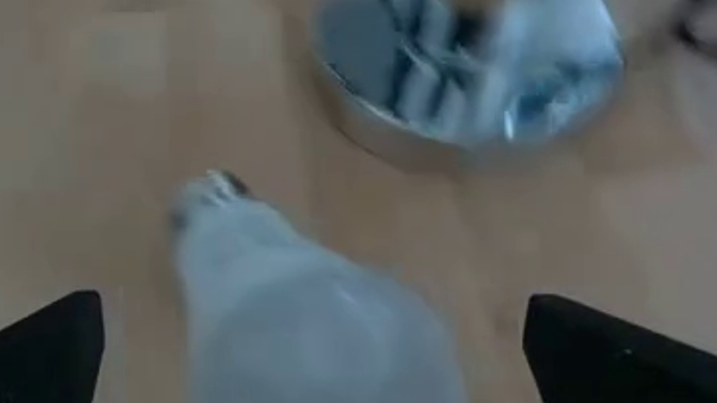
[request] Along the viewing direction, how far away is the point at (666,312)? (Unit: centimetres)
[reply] 19.2 cm.
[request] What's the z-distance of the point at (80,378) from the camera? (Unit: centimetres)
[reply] 8.8 cm.
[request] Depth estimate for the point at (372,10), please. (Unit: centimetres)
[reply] 22.2 cm.
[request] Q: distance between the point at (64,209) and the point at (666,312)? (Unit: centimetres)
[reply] 18.0 cm.
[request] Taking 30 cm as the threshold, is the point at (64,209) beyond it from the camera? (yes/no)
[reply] No.
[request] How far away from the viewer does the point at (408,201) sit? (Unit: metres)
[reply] 0.207 m.
